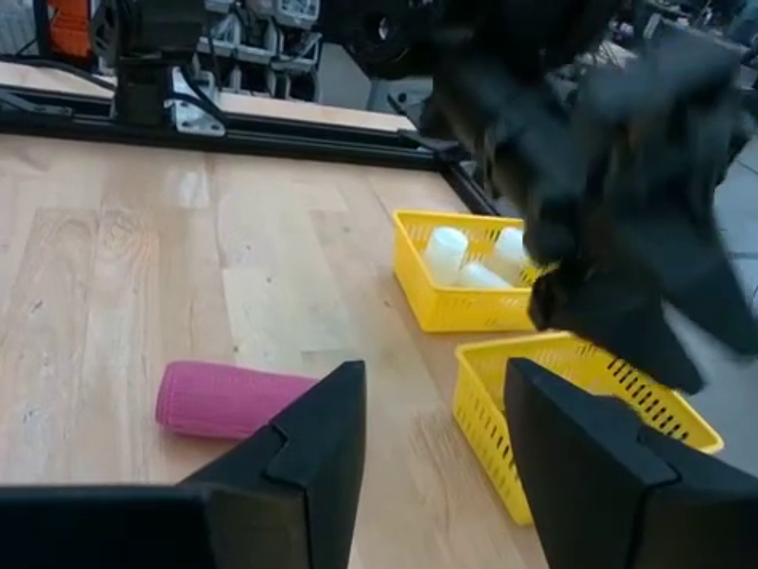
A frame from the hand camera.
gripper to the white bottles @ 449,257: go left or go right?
Right

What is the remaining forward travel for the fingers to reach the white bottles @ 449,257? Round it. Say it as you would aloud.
Thirty-three centimetres

